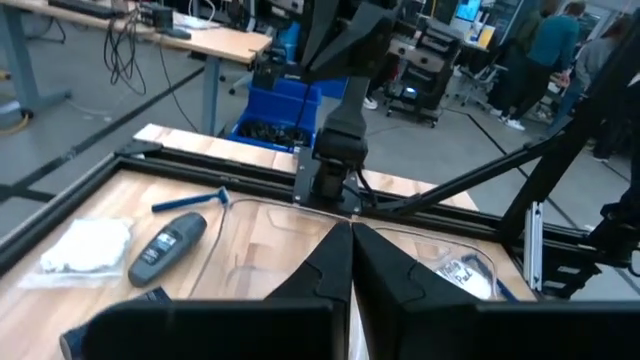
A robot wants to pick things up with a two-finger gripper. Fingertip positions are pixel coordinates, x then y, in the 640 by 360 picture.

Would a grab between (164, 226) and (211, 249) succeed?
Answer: Yes

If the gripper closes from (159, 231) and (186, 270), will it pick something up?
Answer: Yes

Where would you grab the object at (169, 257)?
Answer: [[138, 249], [211, 243]]

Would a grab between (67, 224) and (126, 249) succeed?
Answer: No

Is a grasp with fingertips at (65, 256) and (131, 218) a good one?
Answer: No

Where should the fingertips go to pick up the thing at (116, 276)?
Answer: [[52, 244], [136, 230]]

